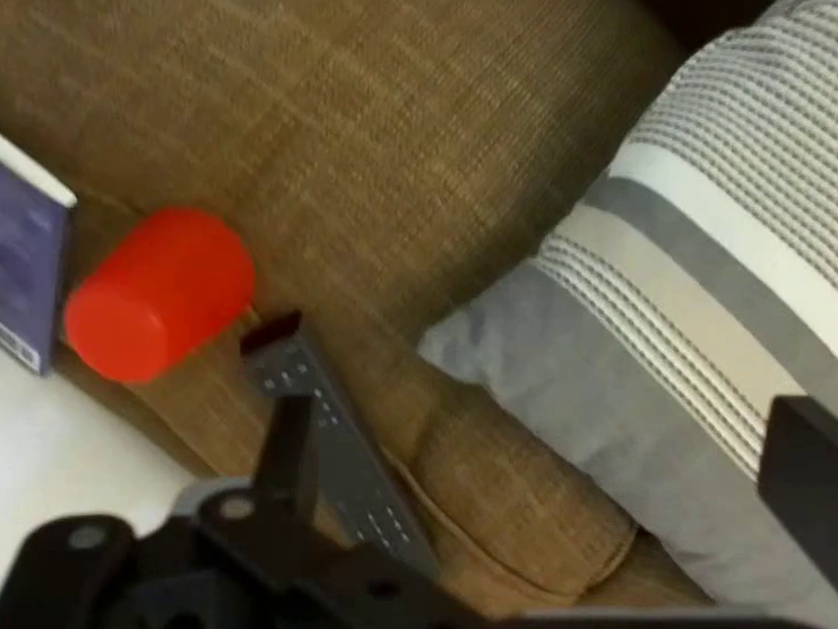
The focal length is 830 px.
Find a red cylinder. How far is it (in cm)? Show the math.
Location: (164, 292)
Edges: (91, 367), (230, 229)
Apparent size = sqrt((230 - 91)^2 + (367 - 229)^2) = 196 px
True size: about 10.5 cm
Distance = focal length * true size / apparent size = 830 * 10.5 / 196 = 44.5 cm
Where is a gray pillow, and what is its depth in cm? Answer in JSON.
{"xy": [828, 227], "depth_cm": 42.5}
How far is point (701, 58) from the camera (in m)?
0.477
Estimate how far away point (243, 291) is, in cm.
46.3
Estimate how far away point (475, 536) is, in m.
0.490
